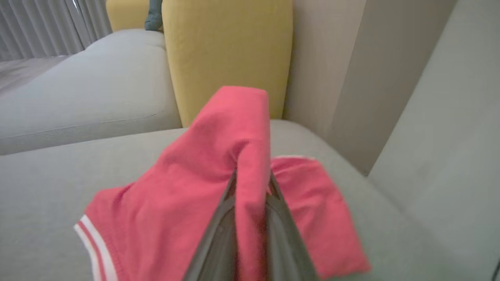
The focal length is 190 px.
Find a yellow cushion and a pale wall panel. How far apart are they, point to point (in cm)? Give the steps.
Yellow cushion: at (230, 55), depth: about 44.0 cm
Pale wall panel: at (371, 77), depth: about 40.6 cm
Gap in the image plane: about 31.2 cm
Depth gap = 44.0 - 40.6 = 3.4 cm
Distance = sqrt(gap in the image plane^2 + depth gap^2) = sqrt(31.2^2 + 3.4^2) = 31.4 cm
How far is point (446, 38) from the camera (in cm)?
39.6
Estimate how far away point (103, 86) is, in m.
0.62
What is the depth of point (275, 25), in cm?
43.5
